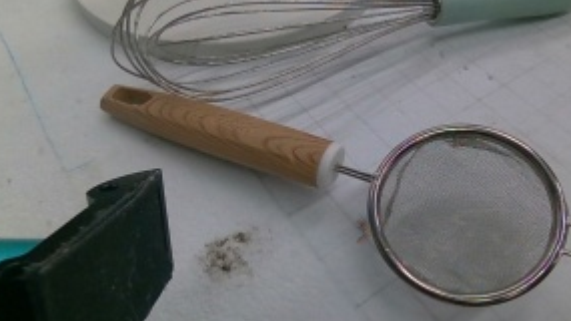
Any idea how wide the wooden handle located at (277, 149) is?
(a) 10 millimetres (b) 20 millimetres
b

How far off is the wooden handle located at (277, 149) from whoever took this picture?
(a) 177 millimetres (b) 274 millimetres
a

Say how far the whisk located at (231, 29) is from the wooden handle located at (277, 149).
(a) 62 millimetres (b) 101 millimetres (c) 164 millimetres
b

